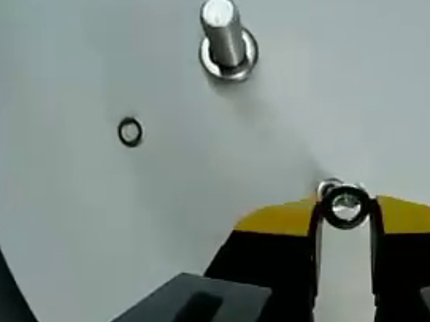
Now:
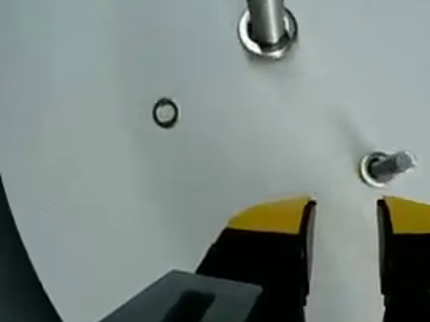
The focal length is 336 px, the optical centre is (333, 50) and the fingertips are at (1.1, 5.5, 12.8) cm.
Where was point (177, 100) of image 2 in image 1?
[141, 119]
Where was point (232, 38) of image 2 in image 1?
[193, 60]
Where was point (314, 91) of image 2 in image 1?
[275, 114]
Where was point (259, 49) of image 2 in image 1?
[220, 72]
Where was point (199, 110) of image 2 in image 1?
[162, 130]
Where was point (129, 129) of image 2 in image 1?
[95, 147]
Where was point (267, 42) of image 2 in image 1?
[227, 65]
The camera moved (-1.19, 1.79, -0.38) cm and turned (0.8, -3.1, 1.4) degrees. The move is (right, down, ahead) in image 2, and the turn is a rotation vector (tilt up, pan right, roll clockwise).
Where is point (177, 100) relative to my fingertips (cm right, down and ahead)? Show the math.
In image 1: (141, 119)
Lens distortion: too large to triangulate
Depth by eye ~ 19.2 cm
Right of the camera ~ -9.8 cm
Down from the camera ~ 3.1 cm
From the fingertips = (right, down, depth) - fingertips = (-9.8, 3.1, 19.2) - (1.1, 5.5, 12.8) = (-10.9, -2.4, 6.4) cm
Between the fingers? no
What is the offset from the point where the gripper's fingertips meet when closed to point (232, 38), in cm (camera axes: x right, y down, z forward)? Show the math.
In image 1: (193, 60)
Lens distortion: large, but it has little effect on this depth
With the camera's turn undone = (193, 60) rotated by (-0.8, 3.1, -1.4) degrees = (214, 68)
Shift in y = 68 - 38 = 30 px
Pixels from centre = 68 - 50 = 18 px
Depth = (focal length * move down - pixels from centre * move ahead) / shift = (336 * 1.79 - 18 * (-0.38)) / 30 = (601.44 - (-6.84)) / 30 = 608.28 / 30 = 20.3 cm
Right of the camera ~ -6.3 cm
Down from the camera ~ -0.7 cm
From the fingertips = (right, down, depth) - fingertips = (-6.3, -0.7, 20.3) - (1.1, 5.5, 12.8) = (-7.4, -6.2, 7.5) cm
Between the fingers? no
